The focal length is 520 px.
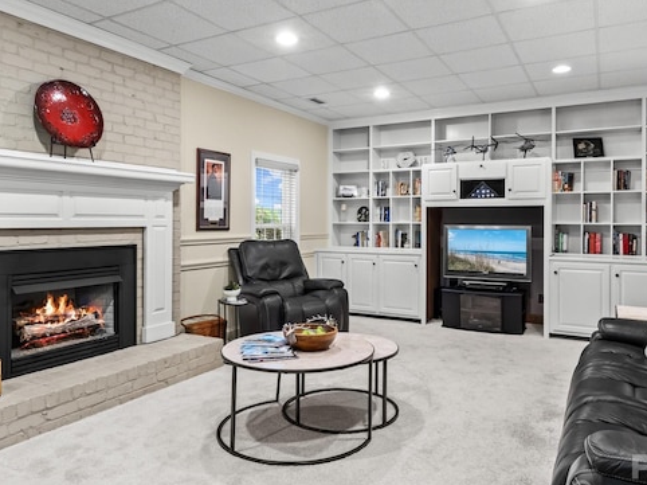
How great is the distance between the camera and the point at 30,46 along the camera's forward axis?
3.43m

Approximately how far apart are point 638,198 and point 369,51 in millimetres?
3406

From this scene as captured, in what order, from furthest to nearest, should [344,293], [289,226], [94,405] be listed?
[289,226], [344,293], [94,405]

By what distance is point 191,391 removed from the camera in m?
3.73

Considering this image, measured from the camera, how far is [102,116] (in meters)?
3.91

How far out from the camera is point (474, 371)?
4.17 m

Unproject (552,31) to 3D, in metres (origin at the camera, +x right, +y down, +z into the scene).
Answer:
(1.66, -1.53, 3.60)

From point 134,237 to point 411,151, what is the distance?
154 inches

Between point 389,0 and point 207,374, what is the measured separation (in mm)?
3034

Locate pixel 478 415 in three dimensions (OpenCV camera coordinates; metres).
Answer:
(0.96, 1.06, 3.22)

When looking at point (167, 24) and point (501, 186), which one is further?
point (501, 186)

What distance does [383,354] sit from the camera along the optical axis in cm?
304

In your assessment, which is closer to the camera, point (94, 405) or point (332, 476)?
point (332, 476)

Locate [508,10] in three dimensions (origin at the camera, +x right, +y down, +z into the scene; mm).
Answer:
(1206, -1515, 3243)

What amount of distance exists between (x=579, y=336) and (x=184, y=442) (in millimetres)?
4156

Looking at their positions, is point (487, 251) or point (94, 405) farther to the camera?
point (487, 251)

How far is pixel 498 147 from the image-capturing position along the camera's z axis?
6139 mm

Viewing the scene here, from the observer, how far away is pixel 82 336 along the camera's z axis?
12.9 ft

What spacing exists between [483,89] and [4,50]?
4213mm

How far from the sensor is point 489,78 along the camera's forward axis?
4.86 meters

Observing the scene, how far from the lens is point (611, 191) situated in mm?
5312

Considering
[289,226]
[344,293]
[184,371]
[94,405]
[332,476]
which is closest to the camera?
[332,476]

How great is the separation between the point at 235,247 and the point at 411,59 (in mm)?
2532
